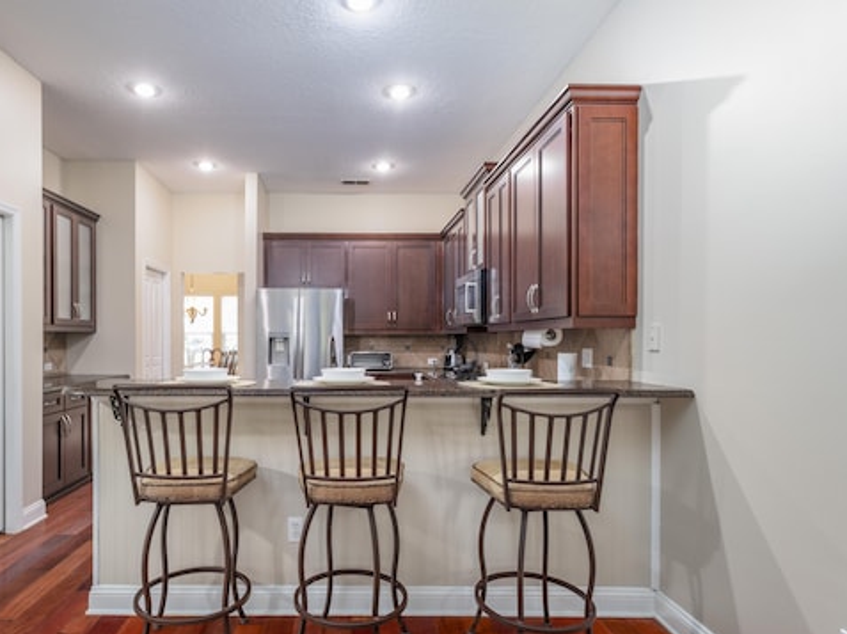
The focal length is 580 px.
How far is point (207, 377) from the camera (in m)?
2.451
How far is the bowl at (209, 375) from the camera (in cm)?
246.9
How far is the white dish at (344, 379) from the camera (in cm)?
241.2
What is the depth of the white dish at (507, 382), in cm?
261.7
